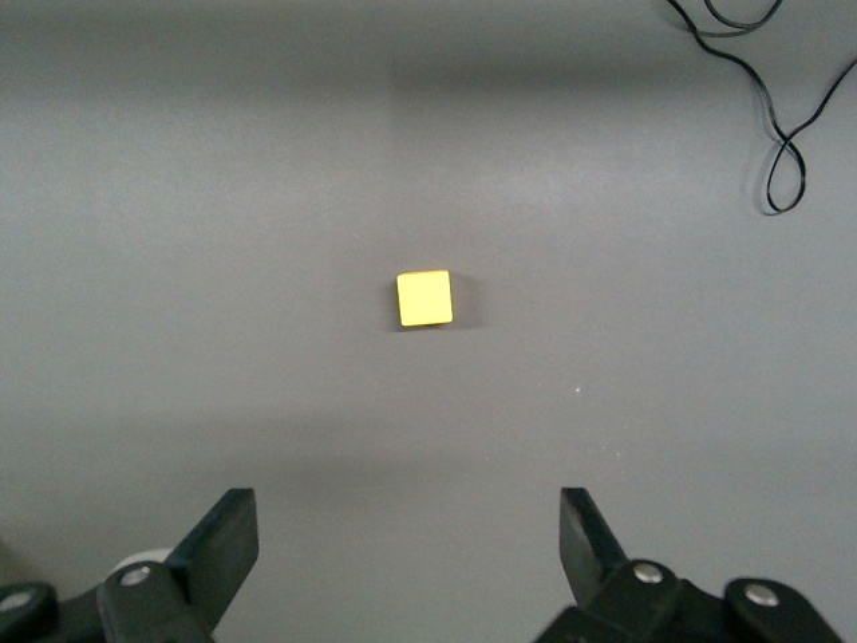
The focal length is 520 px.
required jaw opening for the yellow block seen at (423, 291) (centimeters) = 4.9
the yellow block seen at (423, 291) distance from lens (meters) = 0.500
